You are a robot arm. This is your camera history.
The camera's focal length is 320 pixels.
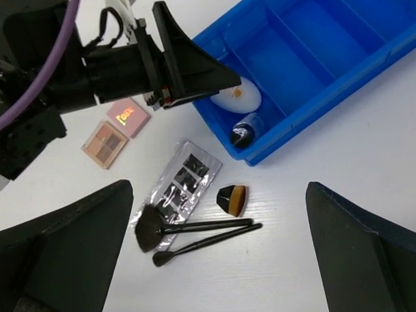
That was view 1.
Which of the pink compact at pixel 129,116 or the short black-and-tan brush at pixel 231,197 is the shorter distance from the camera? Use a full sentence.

Of the pink compact at pixel 129,116 and the short black-and-tan brush at pixel 231,197, the lower depth value goes to the short black-and-tan brush.

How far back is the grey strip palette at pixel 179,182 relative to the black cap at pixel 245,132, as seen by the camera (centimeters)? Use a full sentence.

The range offset of the grey strip palette at pixel 179,182 beyond the black cap at pixel 245,132 is 10.1cm.

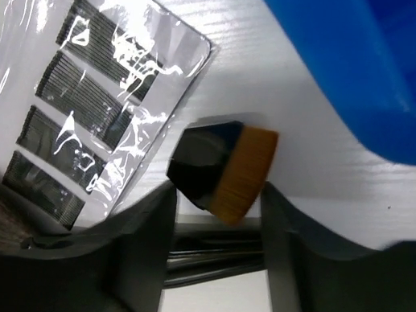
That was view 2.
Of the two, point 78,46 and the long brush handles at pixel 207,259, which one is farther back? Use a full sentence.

Of point 78,46 and the long brush handles at pixel 207,259, the camera is farther from the long brush handles at pixel 207,259.

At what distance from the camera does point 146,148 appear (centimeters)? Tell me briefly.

Along the camera's viewing axis, point 146,148 is 15.3cm out.

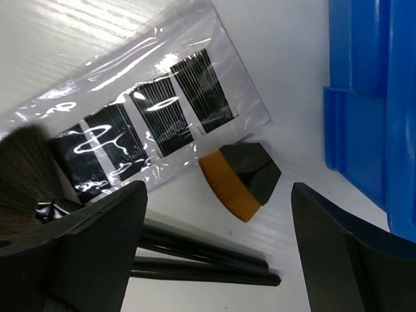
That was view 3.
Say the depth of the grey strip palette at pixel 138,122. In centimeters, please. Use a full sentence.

The grey strip palette at pixel 138,122 is at a depth of 19.0cm.

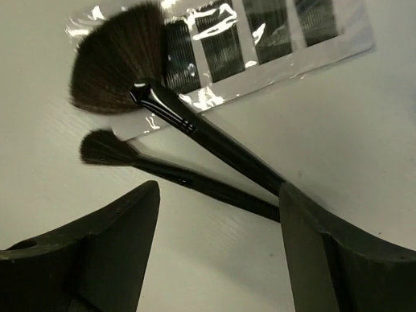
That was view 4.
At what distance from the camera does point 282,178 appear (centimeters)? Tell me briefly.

From the viewpoint of this photo, point 282,178 is 20.4cm away.

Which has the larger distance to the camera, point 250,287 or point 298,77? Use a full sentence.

Of the pair point 250,287 and point 298,77, the one farther out is point 250,287.

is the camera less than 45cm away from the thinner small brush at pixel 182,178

yes

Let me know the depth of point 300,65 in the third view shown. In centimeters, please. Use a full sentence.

The distance between the lens and point 300,65 in the third view shown is 18.3cm.

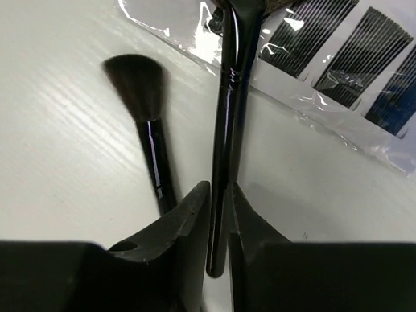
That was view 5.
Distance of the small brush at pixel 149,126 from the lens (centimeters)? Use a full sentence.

The small brush at pixel 149,126 has a depth from the camera of 15.8cm.

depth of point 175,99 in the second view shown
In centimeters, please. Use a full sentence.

Point 175,99 in the second view shown has a depth from the camera of 14.0cm.

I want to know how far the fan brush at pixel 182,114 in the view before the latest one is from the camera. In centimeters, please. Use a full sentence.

The fan brush at pixel 182,114 in the view before the latest one sits 19.3cm from the camera.

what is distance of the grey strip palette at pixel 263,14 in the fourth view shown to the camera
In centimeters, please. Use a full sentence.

The grey strip palette at pixel 263,14 in the fourth view shown has a depth from the camera of 18.2cm.

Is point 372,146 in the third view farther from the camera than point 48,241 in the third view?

yes

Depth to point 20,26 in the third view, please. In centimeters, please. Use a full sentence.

The distance from the camera to point 20,26 in the third view is 17.4cm.

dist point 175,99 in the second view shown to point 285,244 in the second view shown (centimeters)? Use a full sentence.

The actual distance between point 175,99 in the second view shown and point 285,244 in the second view shown is close to 8.2cm.

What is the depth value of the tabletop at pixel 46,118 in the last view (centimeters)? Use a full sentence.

The distance between the lens and the tabletop at pixel 46,118 in the last view is 17.0cm.

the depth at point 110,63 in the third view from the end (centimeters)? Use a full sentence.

As far as I can tell, point 110,63 in the third view from the end is 18.0cm from the camera.

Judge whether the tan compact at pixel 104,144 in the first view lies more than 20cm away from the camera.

yes

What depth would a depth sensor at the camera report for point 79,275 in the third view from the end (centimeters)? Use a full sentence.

Point 79,275 in the third view from the end lies at roughly 8.9cm from the camera.

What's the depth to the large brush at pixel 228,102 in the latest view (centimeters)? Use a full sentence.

The z-distance from the camera to the large brush at pixel 228,102 in the latest view is 14.8cm.

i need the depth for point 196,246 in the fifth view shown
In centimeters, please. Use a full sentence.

From where the picture was taken, point 196,246 in the fifth view shown is about 10.4cm away.

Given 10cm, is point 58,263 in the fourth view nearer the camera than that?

yes

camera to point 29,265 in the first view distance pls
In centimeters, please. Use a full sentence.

Point 29,265 in the first view lies at roughly 7.9cm from the camera.

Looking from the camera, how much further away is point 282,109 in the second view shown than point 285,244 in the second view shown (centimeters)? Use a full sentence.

The front-to-back separation from point 285,244 in the second view shown back to point 282,109 in the second view shown is 5.0cm.

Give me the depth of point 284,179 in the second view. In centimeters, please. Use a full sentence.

Looking through the camera, point 284,179 in the second view is about 14.7cm away.

